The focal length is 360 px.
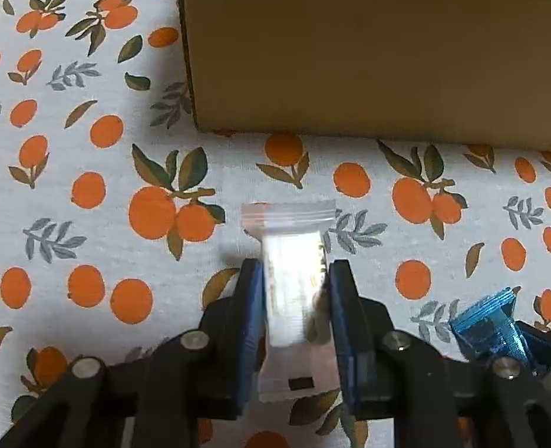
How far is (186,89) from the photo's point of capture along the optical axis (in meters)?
0.198

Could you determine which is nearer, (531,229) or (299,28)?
(299,28)

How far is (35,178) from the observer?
168mm

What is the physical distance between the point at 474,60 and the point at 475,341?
137 millimetres

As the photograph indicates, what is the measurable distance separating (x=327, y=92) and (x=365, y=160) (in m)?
0.052

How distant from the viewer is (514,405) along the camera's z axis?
55 mm

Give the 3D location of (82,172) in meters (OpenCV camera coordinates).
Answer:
(-0.104, -0.025, 0.174)

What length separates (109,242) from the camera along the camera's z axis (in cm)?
16.4

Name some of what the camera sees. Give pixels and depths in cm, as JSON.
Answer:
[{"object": "blue foil snack packet", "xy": [485, 318], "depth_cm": 16.0}, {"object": "orange-print cloth", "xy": [65, 153], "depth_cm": 17.6}, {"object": "white snack packet", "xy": [289, 216], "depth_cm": 13.1}, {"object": "open cardboard box", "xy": [391, 40], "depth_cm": 12.2}]

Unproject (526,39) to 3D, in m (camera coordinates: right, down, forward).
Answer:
(0.105, -0.074, 0.110)

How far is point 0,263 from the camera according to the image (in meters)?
0.151

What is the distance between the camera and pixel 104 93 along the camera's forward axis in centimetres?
19.1

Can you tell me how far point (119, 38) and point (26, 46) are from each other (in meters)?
0.081

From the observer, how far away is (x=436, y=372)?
71 millimetres

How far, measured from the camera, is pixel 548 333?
0.144 m

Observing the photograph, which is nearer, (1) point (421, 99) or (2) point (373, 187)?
(1) point (421, 99)

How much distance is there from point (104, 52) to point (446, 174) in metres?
0.232

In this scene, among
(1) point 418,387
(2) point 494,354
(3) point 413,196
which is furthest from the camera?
(3) point 413,196
